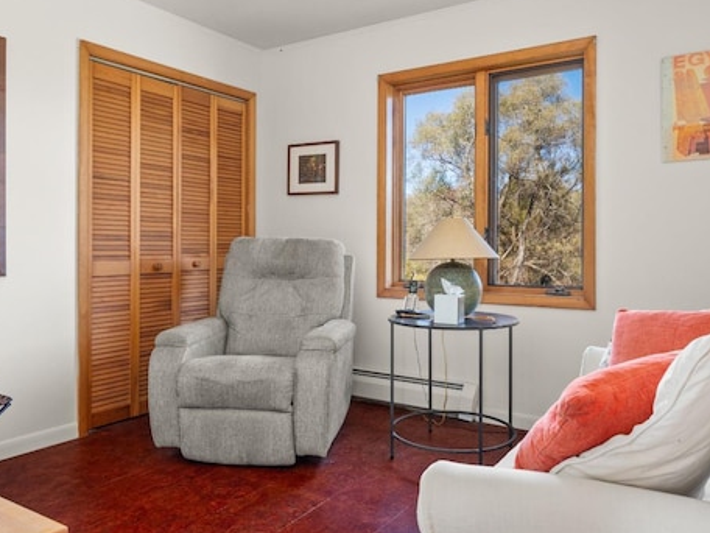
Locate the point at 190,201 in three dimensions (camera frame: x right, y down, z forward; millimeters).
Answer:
(-1046, -413, 3732)

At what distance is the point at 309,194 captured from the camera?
400cm

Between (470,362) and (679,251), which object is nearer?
(679,251)

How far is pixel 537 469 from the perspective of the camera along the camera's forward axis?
113cm

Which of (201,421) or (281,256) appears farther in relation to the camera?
(281,256)

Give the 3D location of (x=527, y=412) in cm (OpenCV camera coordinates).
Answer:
(95, 80, 322)

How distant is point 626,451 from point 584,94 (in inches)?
96.6

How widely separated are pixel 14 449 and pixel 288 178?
2278 mm

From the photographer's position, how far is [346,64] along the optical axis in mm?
3827

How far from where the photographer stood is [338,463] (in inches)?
107

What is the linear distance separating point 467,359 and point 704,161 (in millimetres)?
1599

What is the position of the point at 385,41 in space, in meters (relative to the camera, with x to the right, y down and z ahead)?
(0.19, -1.42, 3.67)

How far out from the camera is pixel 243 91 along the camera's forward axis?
13.3 ft

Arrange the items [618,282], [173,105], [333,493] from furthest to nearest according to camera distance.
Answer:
[173,105] > [618,282] > [333,493]

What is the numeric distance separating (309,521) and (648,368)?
57.4 inches

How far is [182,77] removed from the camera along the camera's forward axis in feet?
11.9

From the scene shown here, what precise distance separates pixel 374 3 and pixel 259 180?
4.81 feet

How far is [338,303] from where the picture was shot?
10.5 feet

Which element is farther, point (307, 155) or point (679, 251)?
point (307, 155)

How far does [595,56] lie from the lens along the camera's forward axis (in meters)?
2.98

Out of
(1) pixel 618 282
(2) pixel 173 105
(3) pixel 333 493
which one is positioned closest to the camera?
(3) pixel 333 493

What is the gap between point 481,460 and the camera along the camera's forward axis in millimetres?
2666

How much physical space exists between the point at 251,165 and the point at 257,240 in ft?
3.16
